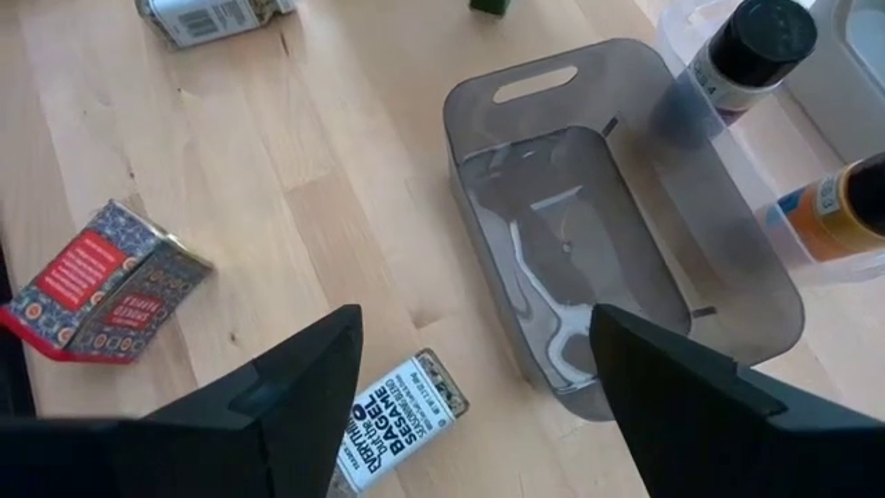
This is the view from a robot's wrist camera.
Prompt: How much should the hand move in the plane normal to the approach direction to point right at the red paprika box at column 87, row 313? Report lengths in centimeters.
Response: You'd move 19.3cm left and 5.5cm down.

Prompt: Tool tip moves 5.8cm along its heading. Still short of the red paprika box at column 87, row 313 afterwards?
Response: Yes

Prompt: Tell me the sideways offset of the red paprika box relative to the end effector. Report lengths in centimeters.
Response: Looks like 19.3cm left.

